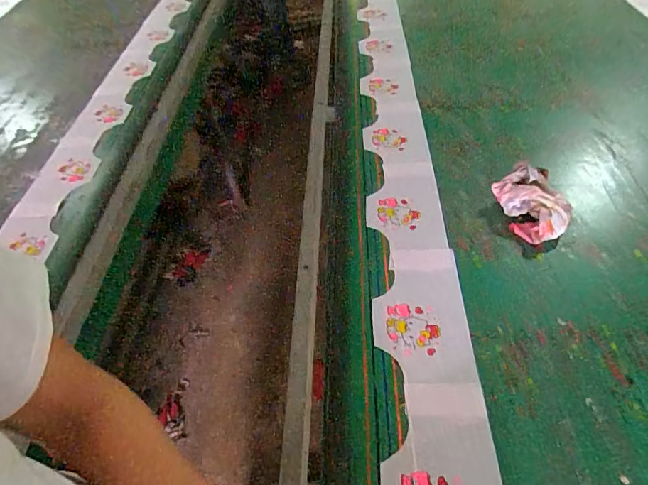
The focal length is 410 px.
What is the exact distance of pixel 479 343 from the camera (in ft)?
2.282

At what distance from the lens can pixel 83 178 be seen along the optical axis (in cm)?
111.6

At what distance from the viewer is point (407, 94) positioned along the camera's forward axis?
127.5cm

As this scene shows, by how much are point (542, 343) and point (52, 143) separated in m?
1.428

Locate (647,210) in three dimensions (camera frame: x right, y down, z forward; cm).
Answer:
(68.0, -6.7, 85.8)

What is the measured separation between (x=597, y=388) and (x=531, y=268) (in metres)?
0.234

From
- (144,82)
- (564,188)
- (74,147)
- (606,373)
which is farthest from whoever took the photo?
(144,82)

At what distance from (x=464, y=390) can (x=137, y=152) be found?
107.8 centimetres

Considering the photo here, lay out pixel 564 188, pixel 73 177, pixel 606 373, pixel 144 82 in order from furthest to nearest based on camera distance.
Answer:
pixel 144 82 → pixel 73 177 → pixel 564 188 → pixel 606 373

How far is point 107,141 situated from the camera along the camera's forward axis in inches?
46.54

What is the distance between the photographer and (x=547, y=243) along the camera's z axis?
0.780 meters

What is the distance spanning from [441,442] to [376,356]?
15.2 centimetres

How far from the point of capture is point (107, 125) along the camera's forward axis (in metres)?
1.299

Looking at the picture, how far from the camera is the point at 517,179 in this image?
0.833 meters

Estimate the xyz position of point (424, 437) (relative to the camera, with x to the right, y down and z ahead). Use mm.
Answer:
(144, 279, 589)

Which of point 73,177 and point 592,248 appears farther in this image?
point 73,177

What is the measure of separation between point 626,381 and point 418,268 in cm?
35.5

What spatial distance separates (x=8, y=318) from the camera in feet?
0.947

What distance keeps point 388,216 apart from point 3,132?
130.4 cm

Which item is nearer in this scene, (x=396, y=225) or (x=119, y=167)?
(x=396, y=225)

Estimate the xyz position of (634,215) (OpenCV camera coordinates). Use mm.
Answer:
(644, -56, 846)

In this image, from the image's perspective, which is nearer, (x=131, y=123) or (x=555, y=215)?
(x=555, y=215)

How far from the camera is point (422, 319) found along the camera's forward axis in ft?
2.279
